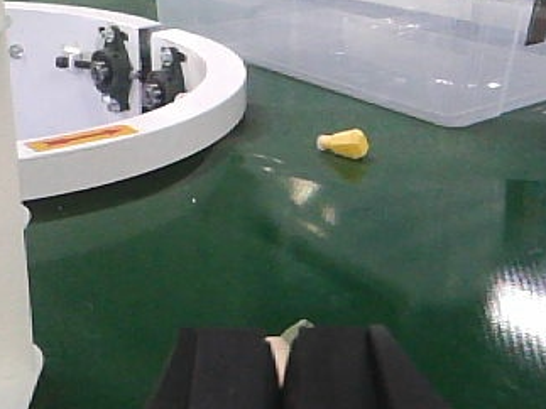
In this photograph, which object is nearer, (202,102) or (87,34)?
(202,102)

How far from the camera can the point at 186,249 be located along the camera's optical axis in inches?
21.81

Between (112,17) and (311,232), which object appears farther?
(112,17)

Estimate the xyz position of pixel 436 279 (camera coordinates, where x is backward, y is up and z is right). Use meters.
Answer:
(-0.525, -0.047, 0.102)

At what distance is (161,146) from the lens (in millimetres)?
664

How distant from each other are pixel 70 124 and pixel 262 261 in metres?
0.624

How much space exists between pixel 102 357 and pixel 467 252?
0.253 m

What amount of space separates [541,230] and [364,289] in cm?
16.3

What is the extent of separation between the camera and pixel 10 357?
1.297 feet

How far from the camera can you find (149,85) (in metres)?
0.973

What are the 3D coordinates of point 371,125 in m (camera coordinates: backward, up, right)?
(-0.793, 0.075, 0.093)

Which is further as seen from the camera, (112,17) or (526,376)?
(112,17)

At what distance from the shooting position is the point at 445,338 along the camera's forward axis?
0.464m

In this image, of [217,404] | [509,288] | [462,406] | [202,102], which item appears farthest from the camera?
[202,102]

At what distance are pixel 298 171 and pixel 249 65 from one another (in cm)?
38.4

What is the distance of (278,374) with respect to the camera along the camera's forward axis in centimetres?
10.8

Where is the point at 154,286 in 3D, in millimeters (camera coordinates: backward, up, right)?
(-509, -50, -72)

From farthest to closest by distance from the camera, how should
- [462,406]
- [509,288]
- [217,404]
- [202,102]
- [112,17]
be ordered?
[112,17], [202,102], [509,288], [462,406], [217,404]

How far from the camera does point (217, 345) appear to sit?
11.2 centimetres

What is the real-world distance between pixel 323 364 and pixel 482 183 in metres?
0.590

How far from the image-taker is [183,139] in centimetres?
68.5

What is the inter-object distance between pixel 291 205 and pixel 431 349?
0.198 meters

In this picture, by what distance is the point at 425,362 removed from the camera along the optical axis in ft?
1.458
